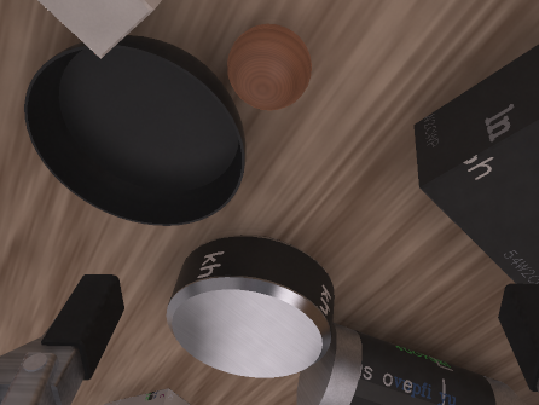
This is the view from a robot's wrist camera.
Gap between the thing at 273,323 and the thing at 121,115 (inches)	1.1 inches
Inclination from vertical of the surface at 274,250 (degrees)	0°
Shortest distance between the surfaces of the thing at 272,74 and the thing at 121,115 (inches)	0.2 inches
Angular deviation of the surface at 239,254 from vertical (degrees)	0°
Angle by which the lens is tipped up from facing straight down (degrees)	44°
